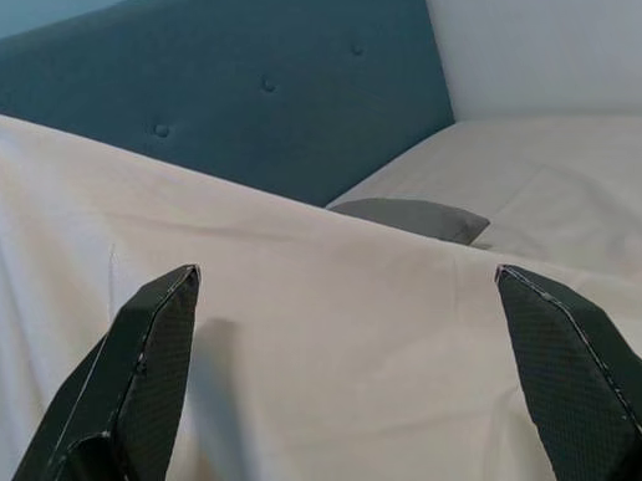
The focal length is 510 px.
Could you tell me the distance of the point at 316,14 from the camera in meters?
0.915

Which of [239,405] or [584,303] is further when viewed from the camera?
[239,405]

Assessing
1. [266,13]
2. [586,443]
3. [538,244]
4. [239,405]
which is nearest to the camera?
[586,443]

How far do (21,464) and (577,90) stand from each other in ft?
3.336

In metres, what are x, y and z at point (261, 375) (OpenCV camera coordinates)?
(-0.014, 0.033, 0.124)

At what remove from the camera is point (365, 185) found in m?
1.012

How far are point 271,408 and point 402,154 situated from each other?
101.0 centimetres

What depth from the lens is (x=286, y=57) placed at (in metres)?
0.901

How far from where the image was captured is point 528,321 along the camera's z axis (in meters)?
0.100

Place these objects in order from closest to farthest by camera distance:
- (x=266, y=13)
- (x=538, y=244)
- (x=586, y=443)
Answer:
(x=586, y=443), (x=538, y=244), (x=266, y=13)

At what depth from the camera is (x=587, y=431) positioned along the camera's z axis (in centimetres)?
8.0

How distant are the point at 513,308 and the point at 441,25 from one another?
107.2 centimetres

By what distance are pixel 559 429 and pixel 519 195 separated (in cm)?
76.0

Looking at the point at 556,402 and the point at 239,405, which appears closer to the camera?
the point at 556,402

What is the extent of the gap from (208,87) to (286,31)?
0.182 meters

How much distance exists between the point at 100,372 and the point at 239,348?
0.177 feet

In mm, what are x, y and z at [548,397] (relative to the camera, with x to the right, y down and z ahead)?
(40, 28, 92)

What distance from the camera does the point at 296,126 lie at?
0.933 m

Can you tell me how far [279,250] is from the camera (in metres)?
0.145

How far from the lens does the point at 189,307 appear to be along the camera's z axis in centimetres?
10.4

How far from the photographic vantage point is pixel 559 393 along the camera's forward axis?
8.8cm

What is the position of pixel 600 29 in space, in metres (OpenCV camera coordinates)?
(0.467, -0.354, 0.835)

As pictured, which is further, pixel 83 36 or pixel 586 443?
pixel 83 36
